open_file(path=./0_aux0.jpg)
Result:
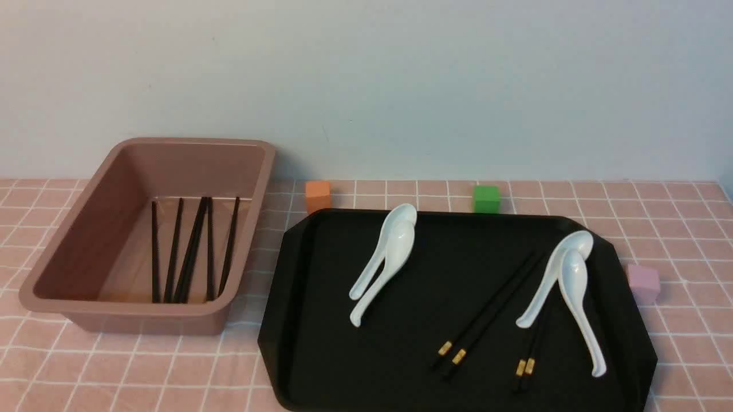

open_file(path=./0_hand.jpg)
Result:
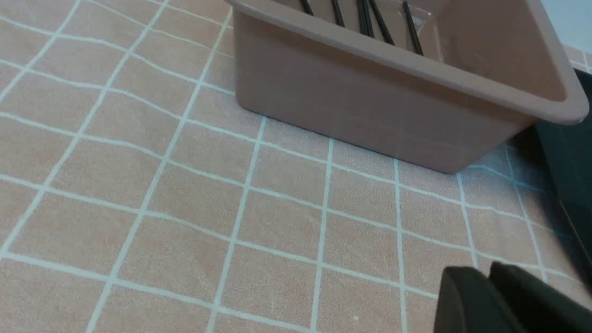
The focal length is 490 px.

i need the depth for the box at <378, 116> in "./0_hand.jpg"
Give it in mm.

296

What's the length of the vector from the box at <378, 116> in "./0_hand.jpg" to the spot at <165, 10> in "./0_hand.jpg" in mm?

183

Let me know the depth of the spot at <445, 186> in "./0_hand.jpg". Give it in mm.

331

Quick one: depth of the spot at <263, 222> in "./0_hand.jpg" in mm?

263

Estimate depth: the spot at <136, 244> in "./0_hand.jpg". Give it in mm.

230

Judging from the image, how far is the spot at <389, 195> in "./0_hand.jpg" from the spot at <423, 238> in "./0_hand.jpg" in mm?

34

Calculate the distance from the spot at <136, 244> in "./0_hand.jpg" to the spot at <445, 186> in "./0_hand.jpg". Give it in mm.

205

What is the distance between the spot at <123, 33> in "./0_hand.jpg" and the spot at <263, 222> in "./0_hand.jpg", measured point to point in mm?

170

